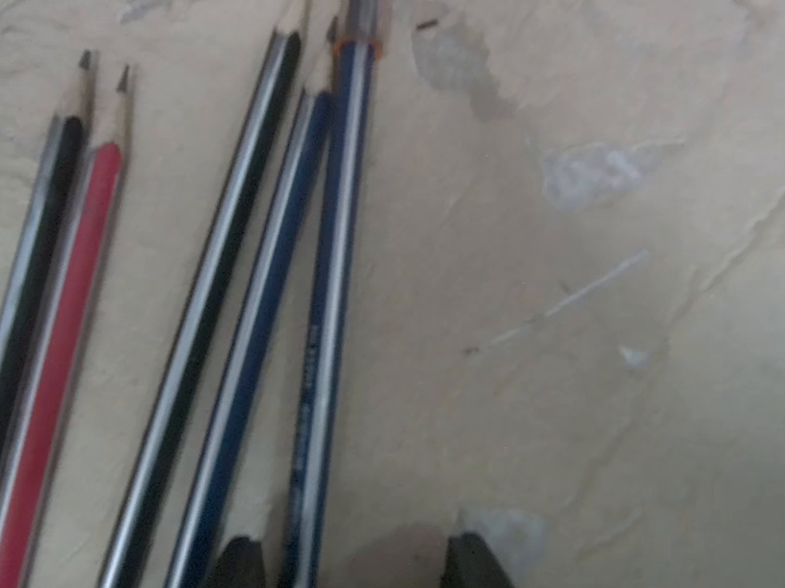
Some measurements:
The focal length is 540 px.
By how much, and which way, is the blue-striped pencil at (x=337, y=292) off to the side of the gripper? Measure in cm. 0.4 cm to the left.
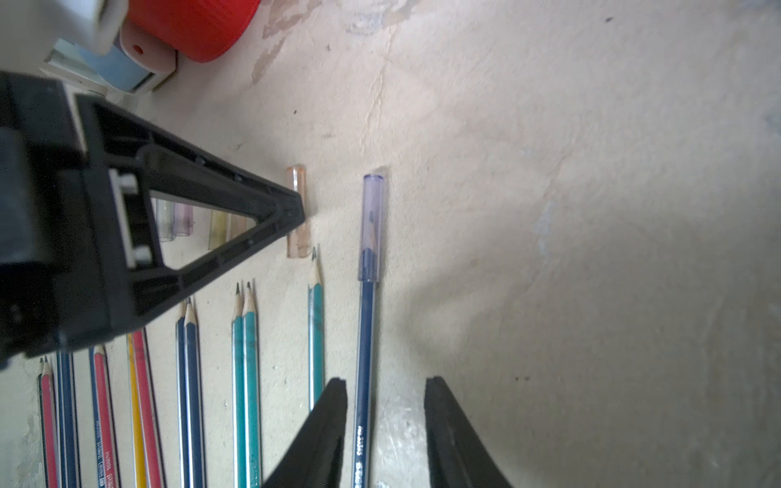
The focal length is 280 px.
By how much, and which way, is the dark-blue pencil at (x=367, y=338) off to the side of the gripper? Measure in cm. 1.0 cm to the left.
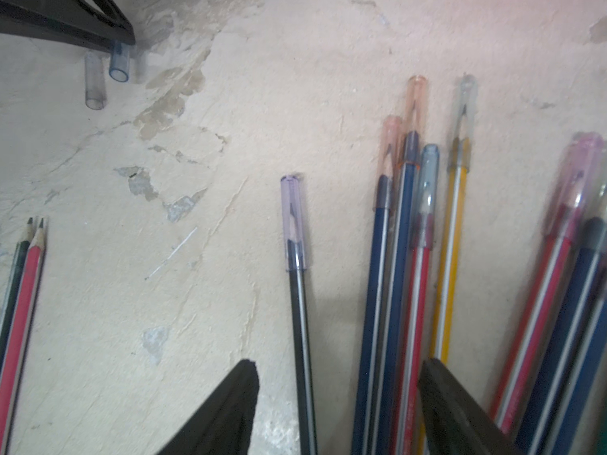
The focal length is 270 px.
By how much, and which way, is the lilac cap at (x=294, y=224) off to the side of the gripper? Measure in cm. 2.4 cm to the left.
